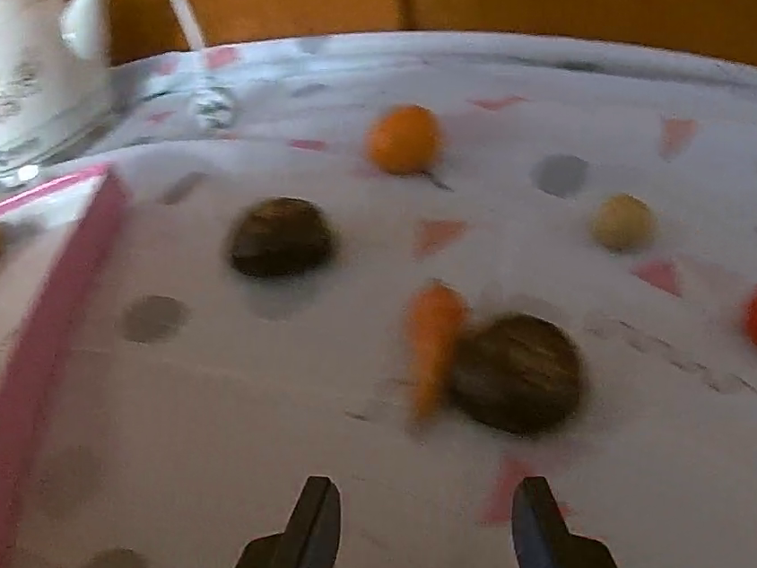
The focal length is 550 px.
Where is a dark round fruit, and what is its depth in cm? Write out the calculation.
Pixel: (518, 380)
Edge pixels: (454, 354), (582, 393)
Size in pixels = sqrt((582 - 454)^2 + (393 - 354)^2) = 134 px
Actual size ≈ 4.2 cm
Distance = focal length * actual size / size in pixels = 550 * 4.2 / 134 = 17.2 cm
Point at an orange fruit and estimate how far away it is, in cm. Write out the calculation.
Pixel: (404, 140)
Edge pixels: (366, 139), (441, 139)
Size in pixels = 441 - 366 = 75 px
Actual size ≈ 4.0 cm
Distance = focal length * actual size / size in pixels = 550 * 4.0 / 75 = 29.3 cm
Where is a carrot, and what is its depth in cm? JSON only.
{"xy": [439, 310], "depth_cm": 19.3}
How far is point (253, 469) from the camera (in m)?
0.166
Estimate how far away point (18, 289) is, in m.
0.248
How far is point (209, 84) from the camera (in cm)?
35.3
